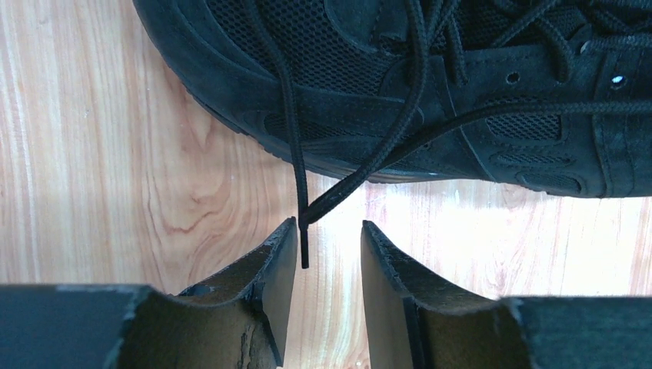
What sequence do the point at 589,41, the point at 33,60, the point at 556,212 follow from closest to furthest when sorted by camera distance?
the point at 589,41, the point at 33,60, the point at 556,212

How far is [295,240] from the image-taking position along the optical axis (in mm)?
137

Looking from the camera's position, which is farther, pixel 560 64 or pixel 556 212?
pixel 556 212

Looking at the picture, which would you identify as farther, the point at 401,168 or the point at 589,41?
the point at 401,168

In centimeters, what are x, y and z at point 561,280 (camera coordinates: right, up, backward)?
(16.7, -6.8, -23.9)

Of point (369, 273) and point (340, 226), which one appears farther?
point (340, 226)

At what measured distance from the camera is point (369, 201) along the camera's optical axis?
0.189 m

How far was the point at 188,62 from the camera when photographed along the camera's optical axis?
0.356 feet

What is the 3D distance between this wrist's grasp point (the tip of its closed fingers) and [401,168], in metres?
0.041

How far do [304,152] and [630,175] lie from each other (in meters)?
0.127

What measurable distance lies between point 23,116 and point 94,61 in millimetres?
37

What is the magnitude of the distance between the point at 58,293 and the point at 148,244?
143 millimetres

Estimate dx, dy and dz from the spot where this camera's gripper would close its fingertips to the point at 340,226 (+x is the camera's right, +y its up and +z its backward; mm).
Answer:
(6, -4, -37)

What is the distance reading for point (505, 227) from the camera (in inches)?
8.57

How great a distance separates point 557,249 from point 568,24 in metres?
0.187

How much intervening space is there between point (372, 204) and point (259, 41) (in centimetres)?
11.2

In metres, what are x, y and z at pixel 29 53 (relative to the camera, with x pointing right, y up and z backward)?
(-0.127, 0.056, -0.138)

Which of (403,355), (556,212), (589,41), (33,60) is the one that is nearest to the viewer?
(403,355)

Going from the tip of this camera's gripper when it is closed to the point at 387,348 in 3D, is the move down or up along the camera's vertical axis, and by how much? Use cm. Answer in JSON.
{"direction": "down", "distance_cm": 2.1}

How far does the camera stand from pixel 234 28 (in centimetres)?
10.2

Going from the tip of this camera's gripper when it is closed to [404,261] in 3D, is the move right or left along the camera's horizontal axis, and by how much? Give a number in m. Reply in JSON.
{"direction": "right", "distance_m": 0.023}

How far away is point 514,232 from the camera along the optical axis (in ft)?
0.723

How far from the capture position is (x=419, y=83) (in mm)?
106

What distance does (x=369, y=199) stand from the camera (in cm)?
18.9

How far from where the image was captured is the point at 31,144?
142 millimetres

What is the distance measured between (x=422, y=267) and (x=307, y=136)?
66 mm

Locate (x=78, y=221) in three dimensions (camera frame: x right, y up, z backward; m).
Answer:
(-0.117, -0.015, -0.152)
